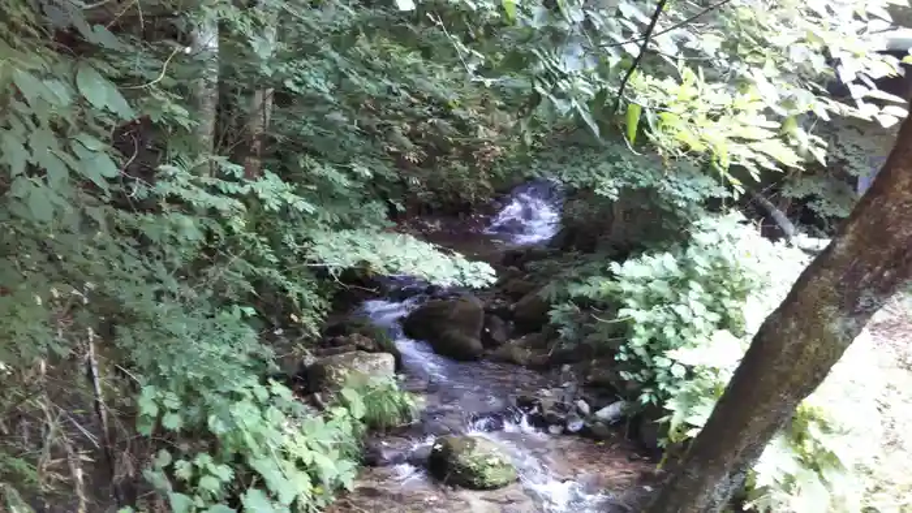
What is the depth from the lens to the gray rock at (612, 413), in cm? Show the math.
Edges: (595, 420), (627, 404)
Actual size across the view ≈ 30.7 cm
Apparent size = √((627 - 595)² + (420 - 404)²) = 36 px
Focal length ≈ 660 px
Depth = focal length · actual size / apparent size = 660 · 30.7 / 36 = 562.8 cm
